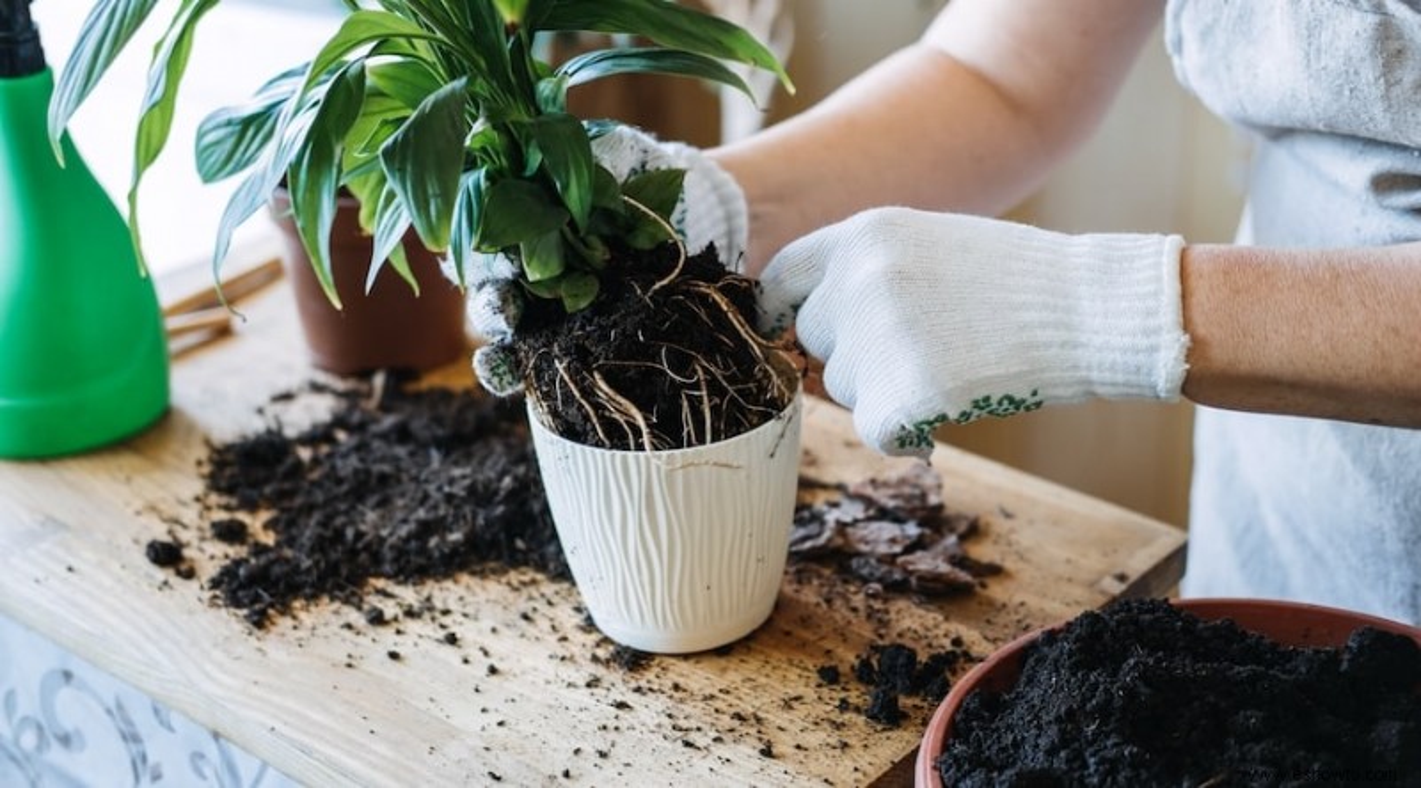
Prompt: Can you tell how far the white gardening glove at (977, 318) is from the camera? Tell me briefly.
Response: 0.920 meters.

Prompt: What is the distance between the camera and the soil pile at (379, 499)? Tell me briefly.
Response: Close to 1.131 meters.

Prompt: Give the depth of the point at (39, 538) relative to the camera. Tell me briefly.
Response: Depth: 1.108 meters.

Prompt: depth of the point at (571, 375)
Tell me briefly.
Response: Roughly 0.946 meters.

Prompt: the camera and the point at (1276, 464) more than 2.2 meters apart? Write 1 for yes and 0 for no.
Response: 0

